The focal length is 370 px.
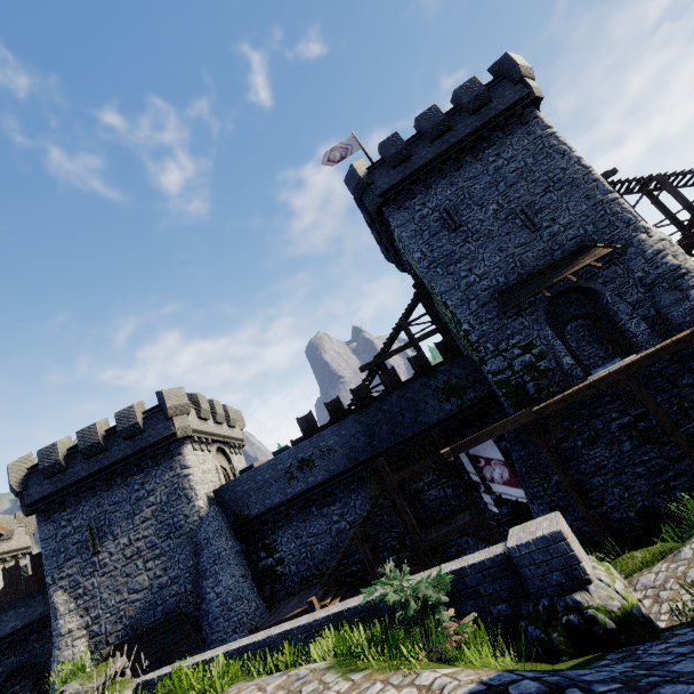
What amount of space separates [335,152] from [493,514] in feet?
80.6

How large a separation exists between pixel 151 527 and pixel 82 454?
20.1ft

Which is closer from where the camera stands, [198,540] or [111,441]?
[198,540]

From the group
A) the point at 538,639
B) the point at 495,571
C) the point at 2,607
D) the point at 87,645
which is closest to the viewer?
the point at 538,639

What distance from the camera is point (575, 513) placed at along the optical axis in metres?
15.1

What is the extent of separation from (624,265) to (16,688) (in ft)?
142

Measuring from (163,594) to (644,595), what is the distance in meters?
21.8

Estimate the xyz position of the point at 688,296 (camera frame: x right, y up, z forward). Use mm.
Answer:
(14939, 2224, 16217)

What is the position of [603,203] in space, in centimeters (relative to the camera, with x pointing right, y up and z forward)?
(1268, 710, 1828)

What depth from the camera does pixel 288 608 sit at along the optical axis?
16.9m

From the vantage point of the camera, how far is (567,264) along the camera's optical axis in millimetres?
17947

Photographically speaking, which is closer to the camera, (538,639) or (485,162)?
(538,639)

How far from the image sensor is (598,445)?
1598 centimetres

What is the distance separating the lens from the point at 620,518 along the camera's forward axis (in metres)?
14.8

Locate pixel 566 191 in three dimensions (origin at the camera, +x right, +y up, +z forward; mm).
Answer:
(11282, 8014, 18943)

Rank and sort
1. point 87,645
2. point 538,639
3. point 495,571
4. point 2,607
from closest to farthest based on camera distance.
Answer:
point 538,639
point 495,571
point 87,645
point 2,607

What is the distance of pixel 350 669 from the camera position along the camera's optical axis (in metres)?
5.24

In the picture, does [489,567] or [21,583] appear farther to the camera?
[21,583]

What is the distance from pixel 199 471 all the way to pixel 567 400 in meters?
20.2

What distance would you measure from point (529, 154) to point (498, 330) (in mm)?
9886

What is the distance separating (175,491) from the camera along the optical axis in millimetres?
21473

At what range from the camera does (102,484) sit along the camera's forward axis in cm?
2196

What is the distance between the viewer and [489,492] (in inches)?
771
